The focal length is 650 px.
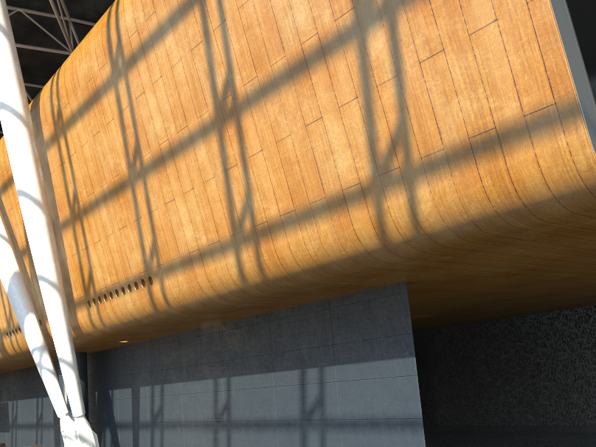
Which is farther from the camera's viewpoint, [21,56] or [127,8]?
[21,56]

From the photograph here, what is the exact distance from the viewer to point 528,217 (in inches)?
238

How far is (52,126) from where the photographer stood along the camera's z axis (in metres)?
12.8

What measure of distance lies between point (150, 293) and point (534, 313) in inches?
409

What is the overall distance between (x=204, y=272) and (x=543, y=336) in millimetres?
12609

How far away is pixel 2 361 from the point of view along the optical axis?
734 inches

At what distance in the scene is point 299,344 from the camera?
10709mm

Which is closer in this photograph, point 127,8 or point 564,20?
point 564,20

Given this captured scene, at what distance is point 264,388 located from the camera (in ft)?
37.2

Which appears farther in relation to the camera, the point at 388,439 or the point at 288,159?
the point at 388,439

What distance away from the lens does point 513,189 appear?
589 centimetres

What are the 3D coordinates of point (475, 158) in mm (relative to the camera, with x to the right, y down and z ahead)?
(1637, -598, 6092)

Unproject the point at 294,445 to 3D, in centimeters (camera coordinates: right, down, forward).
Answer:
(-5, 369, 1058)

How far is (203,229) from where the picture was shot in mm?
9525

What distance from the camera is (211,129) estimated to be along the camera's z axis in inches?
355

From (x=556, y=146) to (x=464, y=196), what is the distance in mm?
1005

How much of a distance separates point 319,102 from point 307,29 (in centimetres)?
80

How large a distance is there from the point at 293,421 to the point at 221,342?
101 inches

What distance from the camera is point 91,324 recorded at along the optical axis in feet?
43.0

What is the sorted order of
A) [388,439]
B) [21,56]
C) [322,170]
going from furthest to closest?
1. [21,56]
2. [388,439]
3. [322,170]

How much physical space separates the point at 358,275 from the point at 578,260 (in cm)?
288

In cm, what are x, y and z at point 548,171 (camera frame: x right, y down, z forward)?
(213, -44, 562)

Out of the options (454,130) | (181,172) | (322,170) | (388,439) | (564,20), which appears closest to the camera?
(564,20)
